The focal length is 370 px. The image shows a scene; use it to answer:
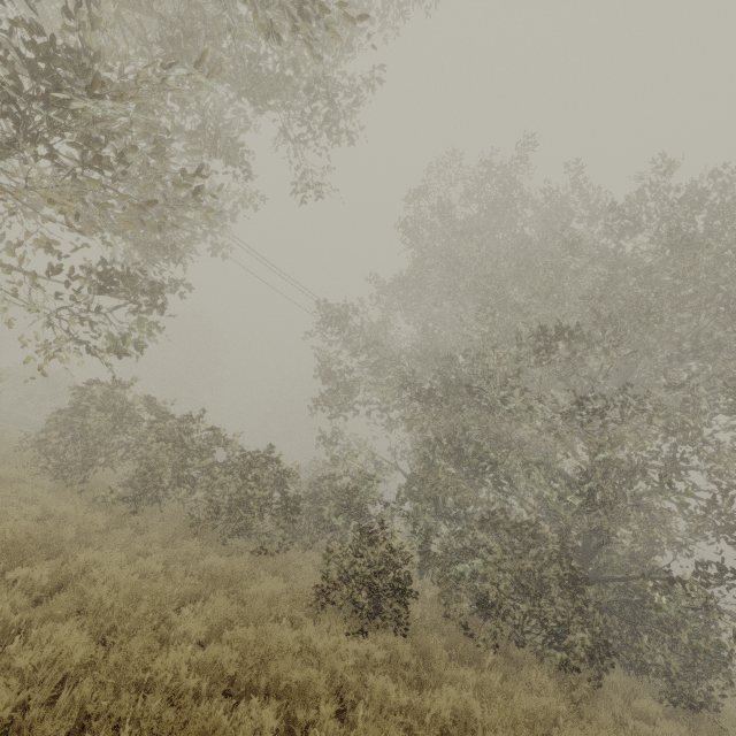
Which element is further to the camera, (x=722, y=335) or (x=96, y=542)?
(x=722, y=335)

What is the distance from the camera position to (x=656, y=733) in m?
6.70

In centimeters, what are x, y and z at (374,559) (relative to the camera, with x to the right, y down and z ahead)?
(14, 427, 820)

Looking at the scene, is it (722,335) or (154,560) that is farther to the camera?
(722,335)

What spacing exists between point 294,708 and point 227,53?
10875mm

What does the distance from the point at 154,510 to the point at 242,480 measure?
2.64m

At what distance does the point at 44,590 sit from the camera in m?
5.55

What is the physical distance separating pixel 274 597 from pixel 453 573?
4.30 meters

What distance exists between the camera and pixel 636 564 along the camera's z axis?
436 inches

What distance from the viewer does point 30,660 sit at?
380cm

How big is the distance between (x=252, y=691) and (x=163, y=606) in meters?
1.79

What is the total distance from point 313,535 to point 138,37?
13.8 meters

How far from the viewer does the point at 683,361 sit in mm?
8594

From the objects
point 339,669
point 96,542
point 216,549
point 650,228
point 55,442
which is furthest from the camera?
point 55,442

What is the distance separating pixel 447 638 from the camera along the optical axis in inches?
325

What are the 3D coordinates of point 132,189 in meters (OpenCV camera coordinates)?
(-5.07, -3.86, 7.94)

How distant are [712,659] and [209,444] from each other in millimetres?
14169

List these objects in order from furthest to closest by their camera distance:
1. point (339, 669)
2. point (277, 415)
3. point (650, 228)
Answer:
point (277, 415) → point (650, 228) → point (339, 669)

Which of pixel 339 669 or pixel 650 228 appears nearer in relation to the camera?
pixel 339 669

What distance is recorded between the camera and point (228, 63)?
755 centimetres

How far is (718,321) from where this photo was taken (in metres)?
7.91

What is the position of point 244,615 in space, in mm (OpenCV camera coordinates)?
(-2151, 4312, 6402)

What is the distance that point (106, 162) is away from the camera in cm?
450
